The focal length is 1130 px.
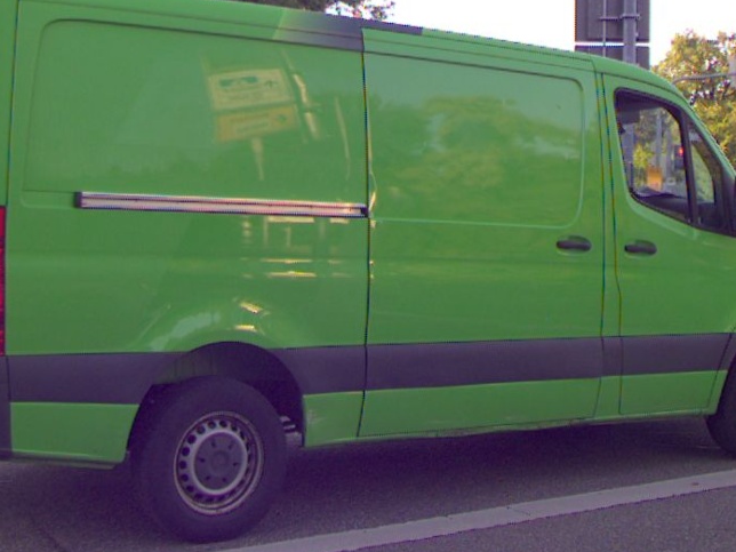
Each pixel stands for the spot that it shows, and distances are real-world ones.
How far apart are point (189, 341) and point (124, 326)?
45 cm

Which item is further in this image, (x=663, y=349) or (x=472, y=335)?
(x=663, y=349)

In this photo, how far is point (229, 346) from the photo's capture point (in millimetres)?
5252

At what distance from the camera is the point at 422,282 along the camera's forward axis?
5.50m

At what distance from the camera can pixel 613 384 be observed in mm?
6281

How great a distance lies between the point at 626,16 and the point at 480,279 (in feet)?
91.8

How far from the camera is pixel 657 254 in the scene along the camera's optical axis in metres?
6.44

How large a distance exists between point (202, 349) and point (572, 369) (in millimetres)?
2094

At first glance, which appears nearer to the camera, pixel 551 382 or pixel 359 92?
pixel 359 92

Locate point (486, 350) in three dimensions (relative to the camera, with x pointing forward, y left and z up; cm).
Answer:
(570, -59, -35)

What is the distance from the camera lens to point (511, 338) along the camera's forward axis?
19.4ft

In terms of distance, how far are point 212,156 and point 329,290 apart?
0.83 m

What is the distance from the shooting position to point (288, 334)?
5119 millimetres

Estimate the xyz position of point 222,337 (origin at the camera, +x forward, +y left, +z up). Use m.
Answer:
(5.19, 0.67, -0.27)

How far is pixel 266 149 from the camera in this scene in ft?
16.6

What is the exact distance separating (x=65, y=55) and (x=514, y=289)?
255 centimetres

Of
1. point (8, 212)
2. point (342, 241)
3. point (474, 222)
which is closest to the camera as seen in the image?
point (8, 212)

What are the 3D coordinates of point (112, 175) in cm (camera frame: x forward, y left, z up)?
(468, 107, 41)

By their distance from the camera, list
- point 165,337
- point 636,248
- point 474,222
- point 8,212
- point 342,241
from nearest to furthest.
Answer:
point 8,212, point 165,337, point 342,241, point 474,222, point 636,248

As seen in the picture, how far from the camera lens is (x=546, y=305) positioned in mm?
5974

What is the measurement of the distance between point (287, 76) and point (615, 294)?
2266mm

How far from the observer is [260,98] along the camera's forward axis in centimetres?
507
